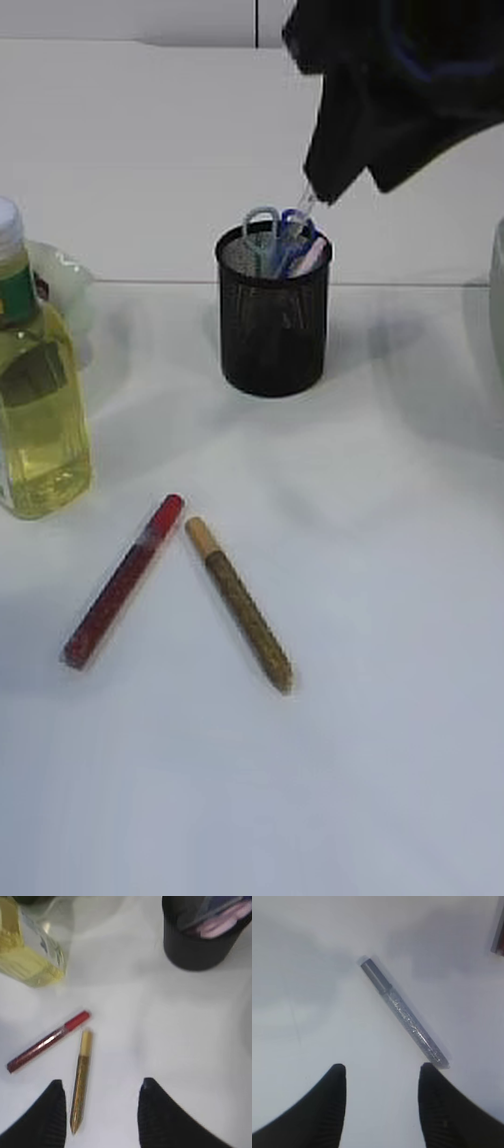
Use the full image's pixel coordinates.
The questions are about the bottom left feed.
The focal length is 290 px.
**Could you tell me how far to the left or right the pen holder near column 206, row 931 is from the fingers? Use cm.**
right by 9.8 centimeters

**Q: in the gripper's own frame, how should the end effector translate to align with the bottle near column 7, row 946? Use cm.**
left by 8.2 centimeters, then up by 3.0 centimeters

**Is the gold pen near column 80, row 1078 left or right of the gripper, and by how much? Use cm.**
left by 2.1 centimeters

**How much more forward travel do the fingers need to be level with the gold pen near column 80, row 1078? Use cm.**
19.7 centimeters

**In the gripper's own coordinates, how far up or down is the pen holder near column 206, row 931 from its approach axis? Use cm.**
up by 4.3 centimeters

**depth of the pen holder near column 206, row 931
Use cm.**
25.9 centimeters

